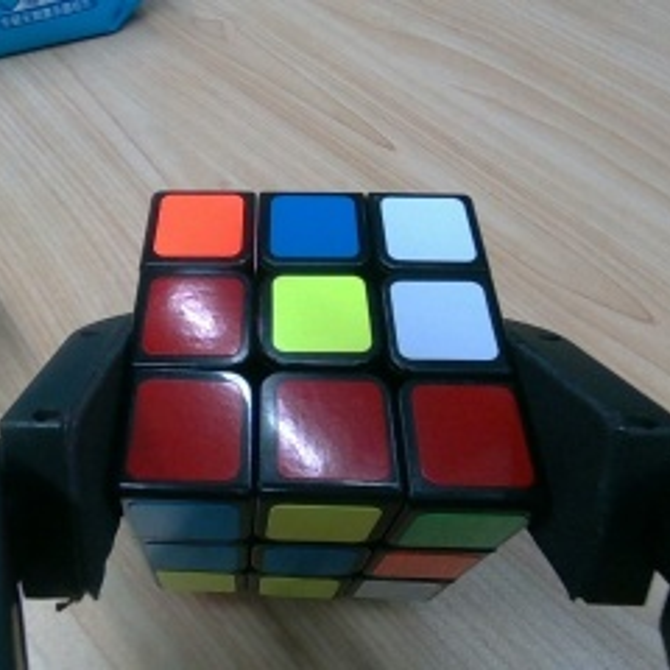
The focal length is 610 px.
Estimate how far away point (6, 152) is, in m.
0.210
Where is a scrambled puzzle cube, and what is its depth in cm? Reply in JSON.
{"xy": [328, 473], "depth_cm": 7.0}
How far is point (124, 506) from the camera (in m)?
0.073
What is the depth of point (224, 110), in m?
0.223
